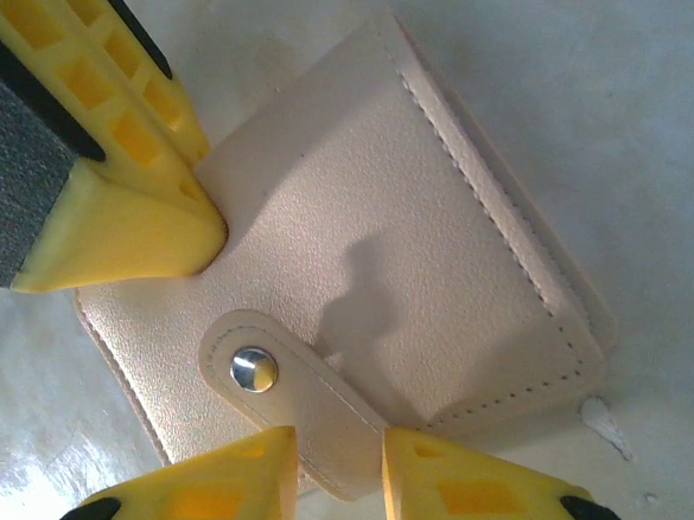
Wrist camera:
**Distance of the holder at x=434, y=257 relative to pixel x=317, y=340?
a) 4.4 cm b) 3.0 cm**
b

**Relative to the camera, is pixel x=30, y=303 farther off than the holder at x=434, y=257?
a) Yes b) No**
a

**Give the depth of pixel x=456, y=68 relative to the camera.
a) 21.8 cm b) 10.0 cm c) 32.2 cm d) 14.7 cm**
b

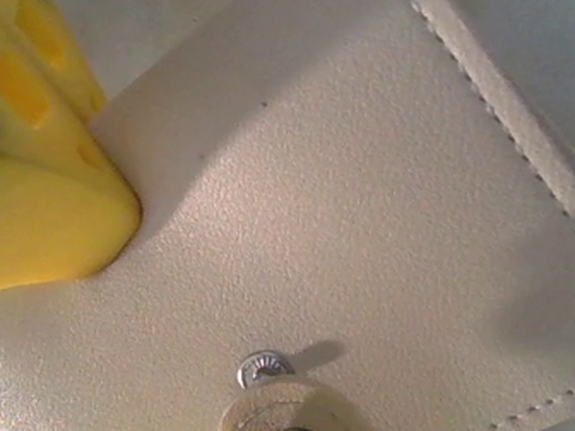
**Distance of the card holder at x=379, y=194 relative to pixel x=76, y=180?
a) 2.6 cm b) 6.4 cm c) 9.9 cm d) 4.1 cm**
d

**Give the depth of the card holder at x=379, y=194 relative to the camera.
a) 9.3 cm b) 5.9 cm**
a

